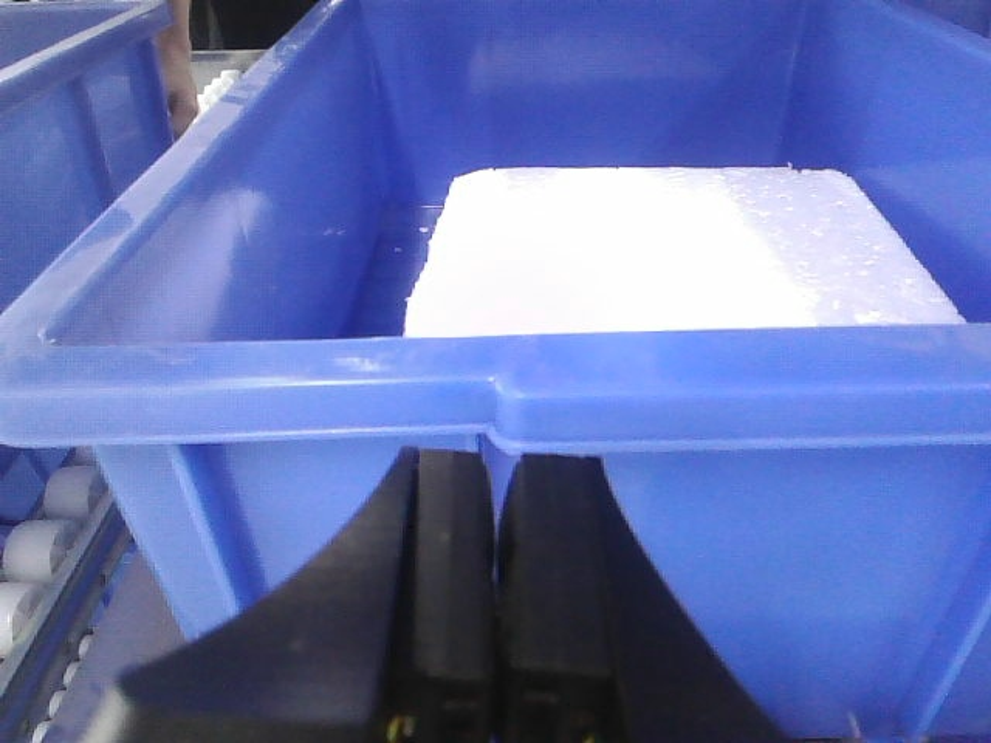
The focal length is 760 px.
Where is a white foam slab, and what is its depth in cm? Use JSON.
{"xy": [666, 254], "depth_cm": 39.3}
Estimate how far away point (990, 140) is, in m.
0.343
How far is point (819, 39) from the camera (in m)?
0.525
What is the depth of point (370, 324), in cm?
47.8
